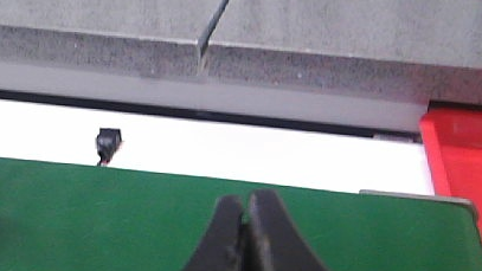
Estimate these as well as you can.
Q: In the wrist camera image, does the gripper need to move up or down to point straight at the green conveyor belt located at (81, 247)?
A: down
Q: What's the lateral misalignment of the green conveyor belt located at (81, 247) relative to the jaws, in millimetres? Roughly is fine.
A: 99 millimetres left
Q: What's the remaining forward stroke to the green conveyor belt located at (81, 247), in millimetres? Roughly is fine.
A: about 198 millimetres
